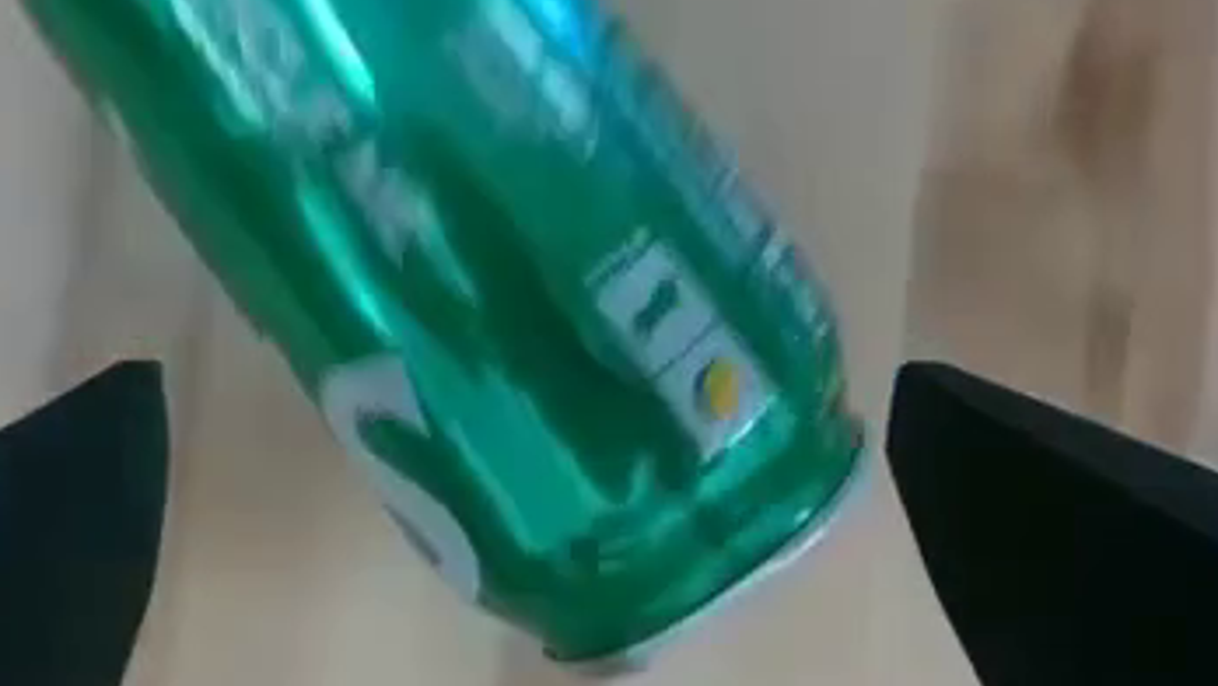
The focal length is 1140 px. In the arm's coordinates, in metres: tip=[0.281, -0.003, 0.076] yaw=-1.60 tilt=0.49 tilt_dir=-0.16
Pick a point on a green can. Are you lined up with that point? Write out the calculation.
Green can: pixel (463, 204)
Where the gripper would land: (533, 417)
Offset right in the picture: about -0.008 m
Offset up in the picture: about 0.024 m
Picture right, in the arm's axes = (cos(yaw), sin(yaw)) = (cos(-1.60), sin(-1.60)) = (-0.029, -1.000)
Picture up, in the arm's axes = (-sin(yaw), cos(yaw)) = (1.000, -0.029)
Move = offset right * picture right + offset up * picture up = -0.008 * (-0.029, -1.000) + 0.024 * (1.000, -0.029) = (0.024, 0.007) m
Goal = tip + move = (0.281, -0.003) + (0.024, 0.007) = (0.305, 0.004) m
Distance to move = sqrt(0.024^2 + 0.007^2) = 0.025 m
Lined up (within 0.02 m)? 0.025 >= 0.02, so no
